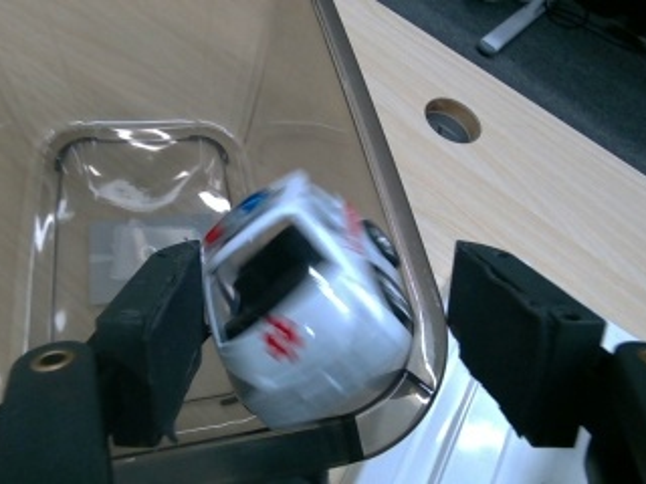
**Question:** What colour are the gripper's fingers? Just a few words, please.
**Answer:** Black

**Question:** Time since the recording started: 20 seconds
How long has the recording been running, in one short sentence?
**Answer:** The recording has been running for 20 seconds.

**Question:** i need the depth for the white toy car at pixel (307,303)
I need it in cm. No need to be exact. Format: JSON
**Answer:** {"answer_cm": 9}

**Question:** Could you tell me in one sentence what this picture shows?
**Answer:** A white toy vehicle with red markings is between the black fingers of a gripper, over the edge of a clear plastic container on a light wooden table.

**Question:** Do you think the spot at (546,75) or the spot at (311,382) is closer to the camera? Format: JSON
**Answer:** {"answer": "spot at (311,382)"}

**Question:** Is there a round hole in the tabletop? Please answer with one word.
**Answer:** Yes

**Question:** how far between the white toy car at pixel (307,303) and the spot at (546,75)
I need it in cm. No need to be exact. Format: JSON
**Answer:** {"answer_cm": 179}

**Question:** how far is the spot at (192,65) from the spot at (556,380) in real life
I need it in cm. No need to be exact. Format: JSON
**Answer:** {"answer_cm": 32}

